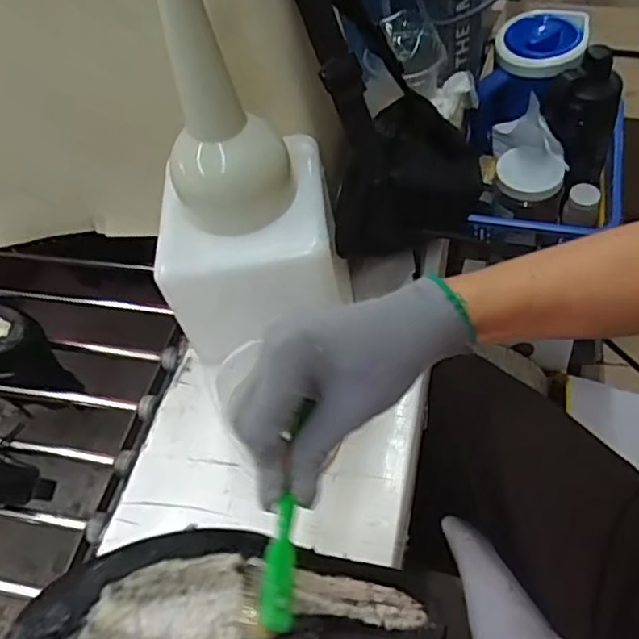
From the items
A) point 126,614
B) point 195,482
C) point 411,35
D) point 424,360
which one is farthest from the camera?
point 411,35

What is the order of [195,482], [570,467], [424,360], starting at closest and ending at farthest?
[424,360]
[195,482]
[570,467]

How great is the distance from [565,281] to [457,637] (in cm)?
49.5

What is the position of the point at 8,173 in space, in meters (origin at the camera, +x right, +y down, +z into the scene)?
(-0.295, -0.141, 0.634)

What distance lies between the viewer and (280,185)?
48.1 cm

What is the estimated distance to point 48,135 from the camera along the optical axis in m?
0.599

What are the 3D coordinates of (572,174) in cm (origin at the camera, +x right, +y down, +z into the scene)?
(35.4, -20.3, 82.5)

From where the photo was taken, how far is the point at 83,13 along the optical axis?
1.612 ft

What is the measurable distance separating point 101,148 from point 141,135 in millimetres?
47

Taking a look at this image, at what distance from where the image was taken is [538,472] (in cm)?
62.2

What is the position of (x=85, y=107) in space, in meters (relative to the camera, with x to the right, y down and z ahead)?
(-0.202, -0.186, 0.569)

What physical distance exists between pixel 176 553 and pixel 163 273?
0.767 ft

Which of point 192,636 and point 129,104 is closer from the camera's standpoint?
point 192,636

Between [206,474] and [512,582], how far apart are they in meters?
0.312

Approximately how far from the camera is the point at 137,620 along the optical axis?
0.263m

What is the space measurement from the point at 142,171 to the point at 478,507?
488mm

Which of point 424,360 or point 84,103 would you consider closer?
point 424,360

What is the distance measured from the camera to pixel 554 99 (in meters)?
0.764

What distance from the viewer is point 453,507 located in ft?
2.188

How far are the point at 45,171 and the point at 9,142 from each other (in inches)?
1.48

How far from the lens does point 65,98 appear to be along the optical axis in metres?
0.566

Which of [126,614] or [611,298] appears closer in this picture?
[126,614]

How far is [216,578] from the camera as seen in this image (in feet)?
0.962
